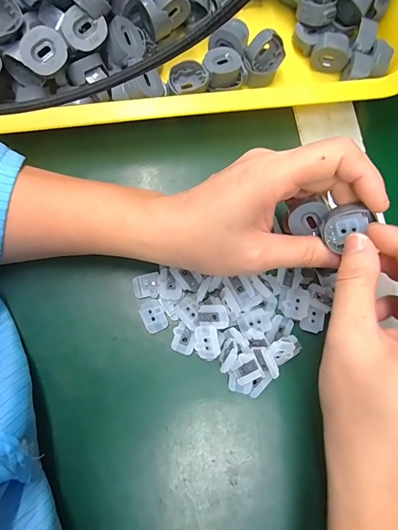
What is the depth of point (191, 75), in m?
0.246
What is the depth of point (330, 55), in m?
0.255
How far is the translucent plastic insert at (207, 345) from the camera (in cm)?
22.4
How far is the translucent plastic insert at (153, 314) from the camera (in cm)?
23.4
